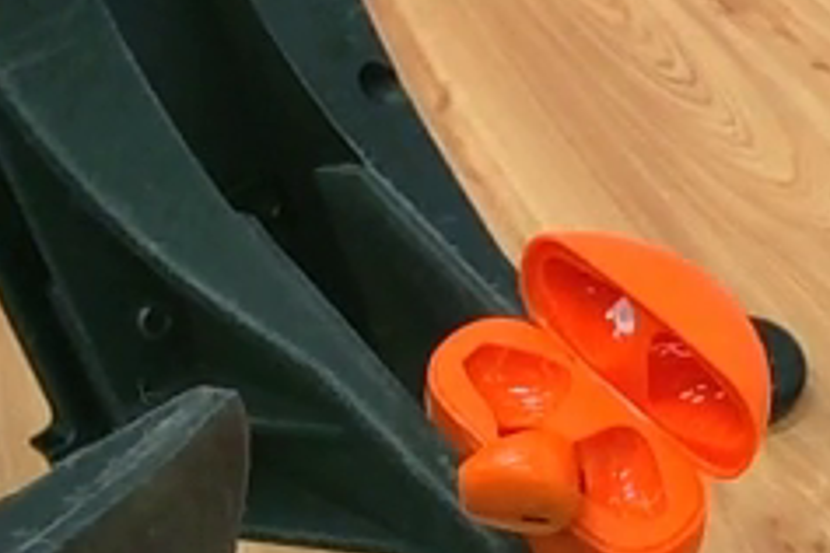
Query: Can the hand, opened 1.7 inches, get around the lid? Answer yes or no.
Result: yes
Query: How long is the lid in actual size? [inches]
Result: 1.7 inches
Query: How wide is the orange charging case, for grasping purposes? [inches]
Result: 1.8 inches
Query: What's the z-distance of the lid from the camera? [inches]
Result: 7.7 inches
